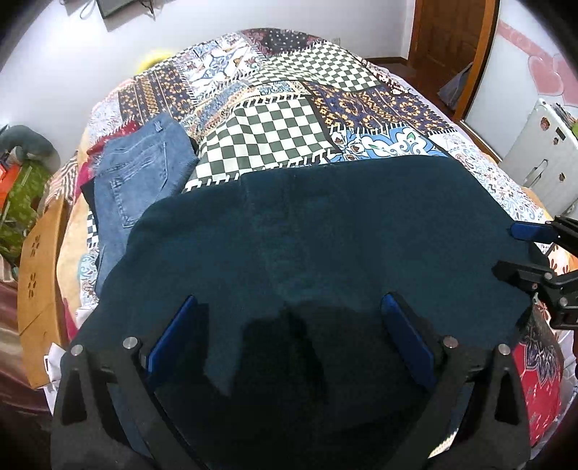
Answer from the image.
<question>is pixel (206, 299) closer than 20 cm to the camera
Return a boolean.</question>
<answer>True</answer>
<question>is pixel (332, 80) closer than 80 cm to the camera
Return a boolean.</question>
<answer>True</answer>
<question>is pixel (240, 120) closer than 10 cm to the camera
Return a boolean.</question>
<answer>False</answer>
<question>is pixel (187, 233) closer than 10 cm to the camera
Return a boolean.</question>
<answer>False</answer>
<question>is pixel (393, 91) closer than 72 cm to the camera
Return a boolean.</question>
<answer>True</answer>
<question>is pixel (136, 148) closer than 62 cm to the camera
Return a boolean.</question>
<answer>True</answer>
